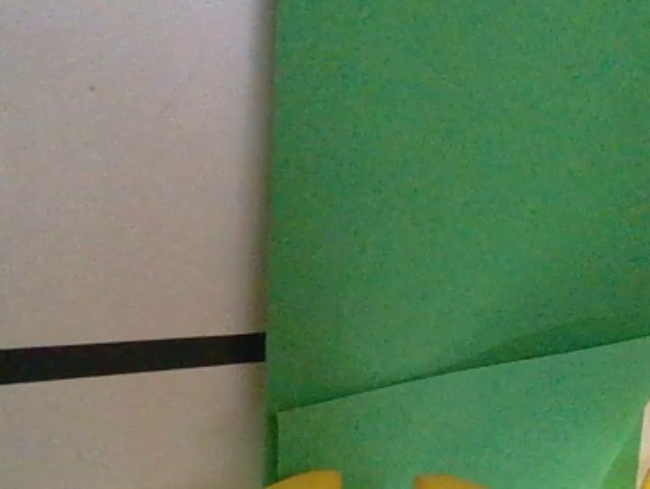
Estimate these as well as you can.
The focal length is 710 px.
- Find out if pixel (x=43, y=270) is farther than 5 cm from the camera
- yep
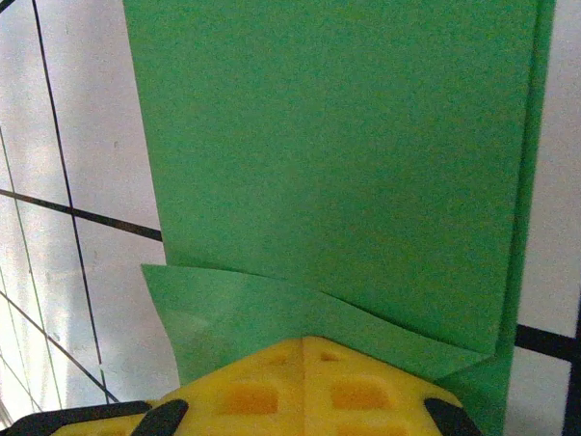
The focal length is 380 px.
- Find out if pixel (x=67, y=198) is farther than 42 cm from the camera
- nope
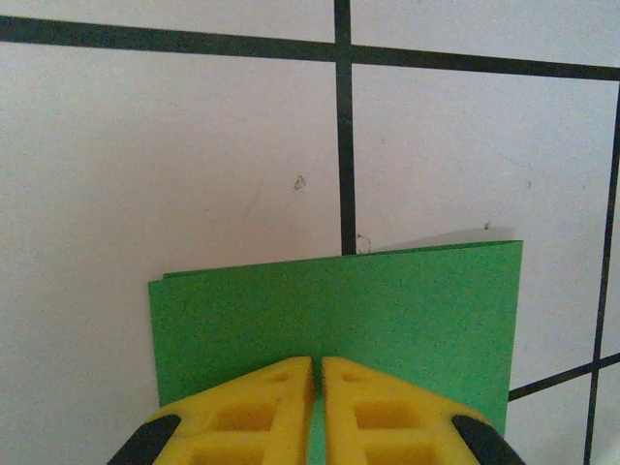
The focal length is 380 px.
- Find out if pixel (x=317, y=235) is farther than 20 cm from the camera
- nope
